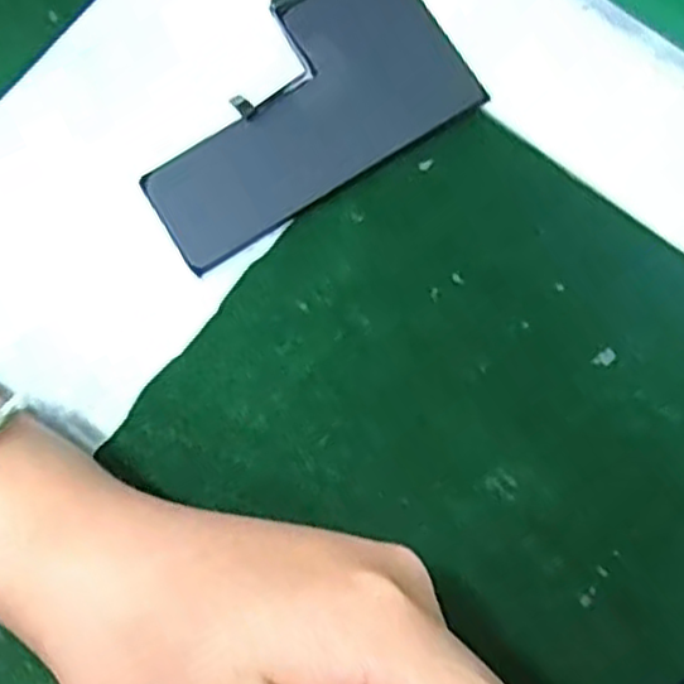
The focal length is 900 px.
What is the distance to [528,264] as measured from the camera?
255 millimetres

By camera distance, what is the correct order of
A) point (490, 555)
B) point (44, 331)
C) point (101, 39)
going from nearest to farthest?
point (490, 555)
point (101, 39)
point (44, 331)

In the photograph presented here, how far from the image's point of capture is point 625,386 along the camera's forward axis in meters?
0.249

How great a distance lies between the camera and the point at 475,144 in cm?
26.2

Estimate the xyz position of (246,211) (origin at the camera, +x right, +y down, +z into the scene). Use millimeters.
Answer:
(-27, -37, 255)

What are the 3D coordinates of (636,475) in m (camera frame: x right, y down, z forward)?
(0.079, 0.036, 0.243)

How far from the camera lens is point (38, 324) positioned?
1.062 ft

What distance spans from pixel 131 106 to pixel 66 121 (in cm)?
2.4

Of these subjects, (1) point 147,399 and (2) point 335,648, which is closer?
(2) point 335,648

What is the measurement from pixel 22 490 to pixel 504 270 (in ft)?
0.461

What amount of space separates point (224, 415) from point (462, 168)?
0.323ft

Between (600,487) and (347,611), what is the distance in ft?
0.329

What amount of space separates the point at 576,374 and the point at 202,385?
0.338 feet

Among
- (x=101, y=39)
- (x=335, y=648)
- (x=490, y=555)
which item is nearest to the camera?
(x=335, y=648)

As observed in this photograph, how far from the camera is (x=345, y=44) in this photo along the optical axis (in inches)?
10.37

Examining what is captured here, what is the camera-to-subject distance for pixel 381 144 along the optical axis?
259 millimetres

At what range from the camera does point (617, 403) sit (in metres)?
0.248

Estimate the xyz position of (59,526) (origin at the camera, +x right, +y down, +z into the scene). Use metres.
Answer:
(-0.060, 0.039, 0.191)

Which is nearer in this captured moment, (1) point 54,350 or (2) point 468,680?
(2) point 468,680

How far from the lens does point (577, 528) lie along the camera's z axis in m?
0.241

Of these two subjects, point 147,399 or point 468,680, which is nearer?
point 468,680

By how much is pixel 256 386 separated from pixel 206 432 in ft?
0.061

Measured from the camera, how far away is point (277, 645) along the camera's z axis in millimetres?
167
